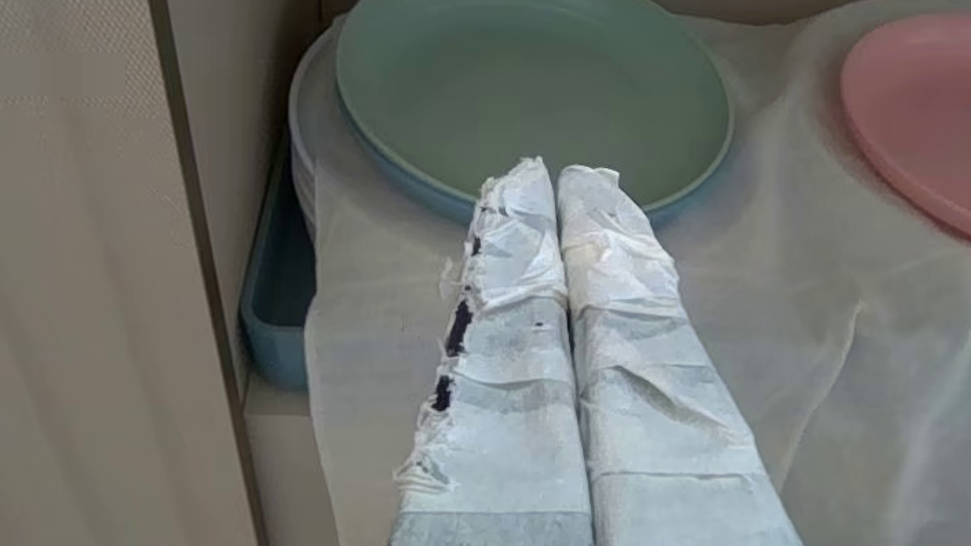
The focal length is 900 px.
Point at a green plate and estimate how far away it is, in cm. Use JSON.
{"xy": [511, 62], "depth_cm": 47.5}
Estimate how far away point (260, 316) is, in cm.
36.6
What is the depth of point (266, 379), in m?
0.385
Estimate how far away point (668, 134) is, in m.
0.444
